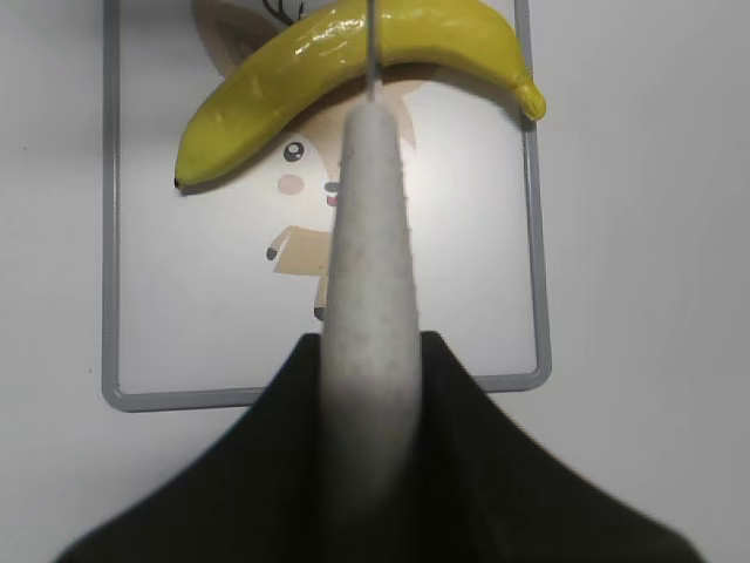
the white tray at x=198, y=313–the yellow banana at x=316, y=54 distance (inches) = 5.4
